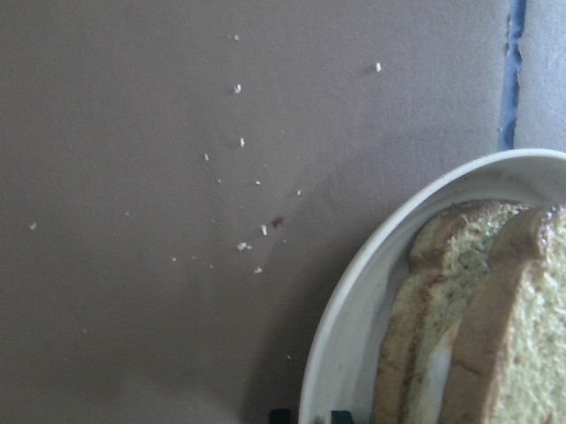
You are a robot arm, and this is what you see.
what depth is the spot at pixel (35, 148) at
About 12.8cm

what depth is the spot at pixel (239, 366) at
About 15.4cm

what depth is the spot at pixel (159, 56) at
About 13.9cm

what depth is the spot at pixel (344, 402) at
About 16.0cm

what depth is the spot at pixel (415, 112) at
About 17.3cm

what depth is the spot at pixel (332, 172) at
About 16.2cm

